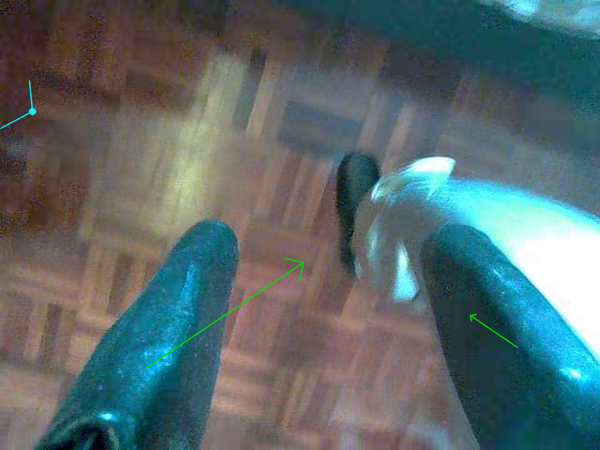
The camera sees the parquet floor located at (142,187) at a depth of 605 mm.
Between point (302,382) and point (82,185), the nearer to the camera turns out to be point (82,185).
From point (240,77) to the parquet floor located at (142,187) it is 234 mm.
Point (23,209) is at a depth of 606 mm.
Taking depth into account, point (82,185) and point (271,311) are 373 mm apart.
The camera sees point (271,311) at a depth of 660 mm.
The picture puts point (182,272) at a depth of 70 mm.
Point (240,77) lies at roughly 578 mm from the camera.
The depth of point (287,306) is 660 mm.
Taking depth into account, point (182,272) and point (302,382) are 688 mm apart.
